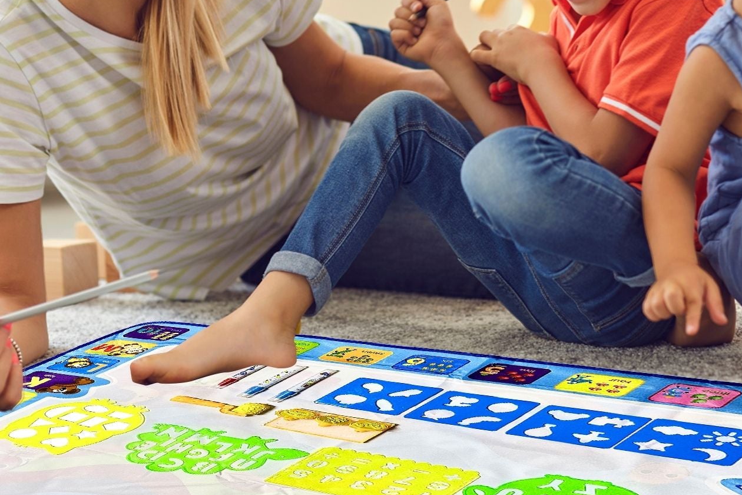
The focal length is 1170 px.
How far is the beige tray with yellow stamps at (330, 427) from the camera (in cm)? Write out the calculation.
Edge pixels: (274, 416), (381, 434)
Real span across the line of sight ≈ 8.4 cm
Apparent span = √((381 − 274)² + (434 − 416)²) = 109 px
Distance = focal length × real span ÷ apparent span = 1170 × 8.4 ÷ 109 = 90.2 cm
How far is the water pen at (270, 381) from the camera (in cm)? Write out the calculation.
Edge pixels: (243, 396), (300, 366)
Real span across the line of sight ≈ 5.6 cm
Apparent span = √((300 − 243)² + (396 − 366)²) = 64 px
Distance = focal length × real span ÷ apparent span = 1170 × 5.6 ÷ 64 = 102.4 cm
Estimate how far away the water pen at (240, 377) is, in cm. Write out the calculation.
Edge pixels: (218, 386), (260, 365)
Real span across the line of sight ≈ 4.1 cm
Apparent span = √((260 − 218)² + (386 − 365)²) = 47 px
Distance = focal length × real span ÷ apparent span = 1170 × 4.1 ÷ 47 = 102.1 cm
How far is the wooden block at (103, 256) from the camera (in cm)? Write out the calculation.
Edge pixels: (81, 221), (110, 281)
Real span across the line of sight ≈ 8.9 cm
Apparent span = √((110 − 81)² + (281 − 221)²) = 67 px
Distance = focal length × real span ÷ apparent span = 1170 × 8.9 ÷ 67 = 155.4 cm
